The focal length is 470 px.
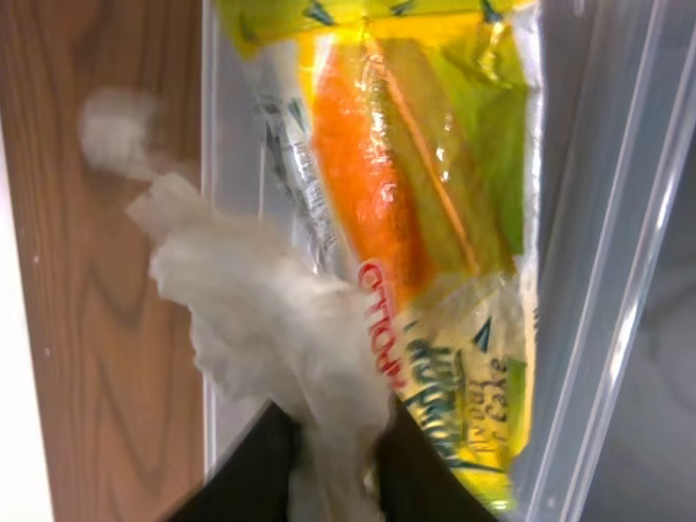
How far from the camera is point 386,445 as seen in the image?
0.244 ft

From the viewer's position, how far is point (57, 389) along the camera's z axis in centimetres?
35.4

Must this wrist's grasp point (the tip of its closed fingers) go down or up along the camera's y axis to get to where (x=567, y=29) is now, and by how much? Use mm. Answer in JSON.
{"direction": "up", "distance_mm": 129}

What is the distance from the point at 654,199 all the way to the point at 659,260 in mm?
28

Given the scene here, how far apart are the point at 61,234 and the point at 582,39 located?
320 millimetres

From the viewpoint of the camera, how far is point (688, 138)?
0.197 m

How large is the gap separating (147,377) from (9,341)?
10.9 centimetres

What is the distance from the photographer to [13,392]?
34.2 centimetres

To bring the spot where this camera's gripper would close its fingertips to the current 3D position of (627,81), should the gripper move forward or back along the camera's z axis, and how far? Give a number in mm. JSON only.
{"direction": "forward", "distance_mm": 101}

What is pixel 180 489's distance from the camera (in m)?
0.346

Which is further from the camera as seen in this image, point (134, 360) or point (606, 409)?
point (134, 360)

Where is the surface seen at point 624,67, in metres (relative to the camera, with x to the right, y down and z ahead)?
(0.113, -0.079, 0.194)

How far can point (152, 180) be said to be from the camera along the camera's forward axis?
0.277 m

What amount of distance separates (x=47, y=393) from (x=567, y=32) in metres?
0.415

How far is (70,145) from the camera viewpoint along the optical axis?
288mm

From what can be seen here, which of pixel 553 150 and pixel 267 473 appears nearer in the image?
pixel 267 473

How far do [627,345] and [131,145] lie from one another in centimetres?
28.9

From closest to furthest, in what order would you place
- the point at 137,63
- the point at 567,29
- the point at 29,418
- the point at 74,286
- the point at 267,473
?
the point at 267,473 < the point at 567,29 < the point at 137,63 < the point at 74,286 < the point at 29,418

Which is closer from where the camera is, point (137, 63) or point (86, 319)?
point (137, 63)

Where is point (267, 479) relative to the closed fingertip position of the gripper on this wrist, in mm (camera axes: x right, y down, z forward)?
(-7, -5, -33)

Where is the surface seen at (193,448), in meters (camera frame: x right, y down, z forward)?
(-0.110, 0.134, 0.331)

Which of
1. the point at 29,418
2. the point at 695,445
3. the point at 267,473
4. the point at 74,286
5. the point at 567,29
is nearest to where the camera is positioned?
the point at 267,473

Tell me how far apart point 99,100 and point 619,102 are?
0.897 ft

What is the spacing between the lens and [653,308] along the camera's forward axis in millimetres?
220

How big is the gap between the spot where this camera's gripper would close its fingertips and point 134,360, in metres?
0.274

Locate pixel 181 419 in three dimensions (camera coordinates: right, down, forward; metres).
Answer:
(-0.117, 0.112, 0.326)

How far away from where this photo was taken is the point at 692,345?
221mm
